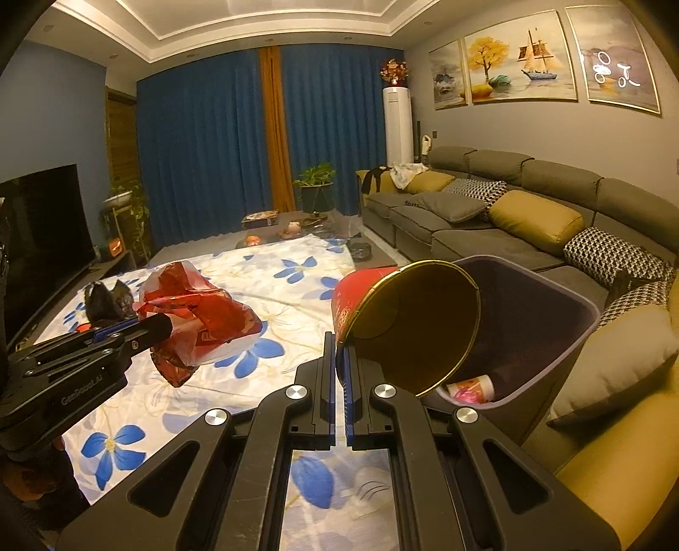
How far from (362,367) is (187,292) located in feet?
0.41

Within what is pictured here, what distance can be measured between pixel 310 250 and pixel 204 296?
0.45 m

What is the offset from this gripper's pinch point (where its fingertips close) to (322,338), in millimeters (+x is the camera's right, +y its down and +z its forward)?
(-21, 42, 201)

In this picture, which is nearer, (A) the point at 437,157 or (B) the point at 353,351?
(B) the point at 353,351

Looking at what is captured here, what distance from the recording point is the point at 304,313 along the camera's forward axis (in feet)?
1.26

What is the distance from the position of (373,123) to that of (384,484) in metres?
3.65

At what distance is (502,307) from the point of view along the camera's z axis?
1.152 ft

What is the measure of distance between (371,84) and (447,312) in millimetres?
3716

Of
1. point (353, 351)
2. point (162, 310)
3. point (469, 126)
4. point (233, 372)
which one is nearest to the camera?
point (353, 351)

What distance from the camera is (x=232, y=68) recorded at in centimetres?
230.1

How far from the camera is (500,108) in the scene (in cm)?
159.6

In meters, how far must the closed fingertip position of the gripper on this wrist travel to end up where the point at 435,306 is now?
0.06

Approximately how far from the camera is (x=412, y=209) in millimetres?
1919

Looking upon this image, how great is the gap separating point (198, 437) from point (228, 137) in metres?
3.44

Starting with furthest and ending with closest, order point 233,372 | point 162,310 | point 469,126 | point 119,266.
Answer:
point 469,126, point 119,266, point 233,372, point 162,310

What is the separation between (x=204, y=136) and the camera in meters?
2.61

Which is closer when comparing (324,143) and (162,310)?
(162,310)

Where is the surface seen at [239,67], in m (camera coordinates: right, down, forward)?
(-1.235, -2.633, 2.318)

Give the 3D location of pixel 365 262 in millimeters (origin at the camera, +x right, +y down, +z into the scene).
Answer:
(116, -61, 1117)

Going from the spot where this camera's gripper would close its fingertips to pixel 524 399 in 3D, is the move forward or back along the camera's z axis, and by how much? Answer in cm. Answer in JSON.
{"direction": "forward", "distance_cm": 2.3}

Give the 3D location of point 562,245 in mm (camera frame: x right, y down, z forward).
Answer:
(1203, -173, 1014)

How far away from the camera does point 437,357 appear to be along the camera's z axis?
0.14 metres

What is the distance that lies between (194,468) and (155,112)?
385.9 centimetres

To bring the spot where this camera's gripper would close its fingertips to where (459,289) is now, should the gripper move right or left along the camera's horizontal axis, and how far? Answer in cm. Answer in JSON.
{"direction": "right", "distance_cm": 6.4}

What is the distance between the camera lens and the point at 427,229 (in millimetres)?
1586

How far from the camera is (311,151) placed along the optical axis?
3038mm

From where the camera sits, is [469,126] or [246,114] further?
[246,114]
